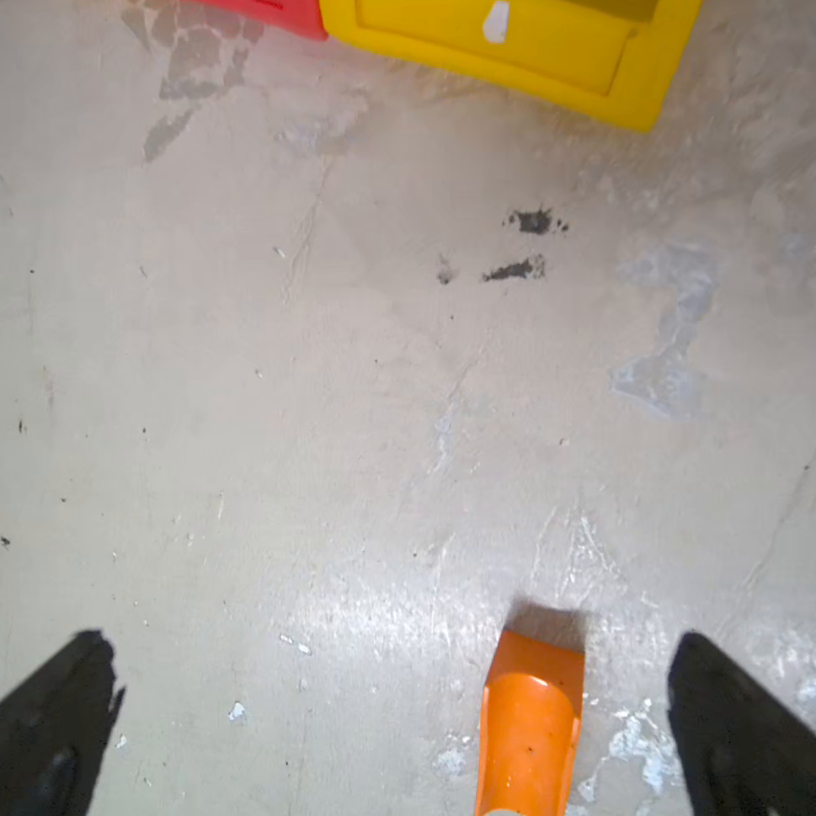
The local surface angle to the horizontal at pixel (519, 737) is 13°.
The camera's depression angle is 69°.
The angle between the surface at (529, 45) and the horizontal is 42°.
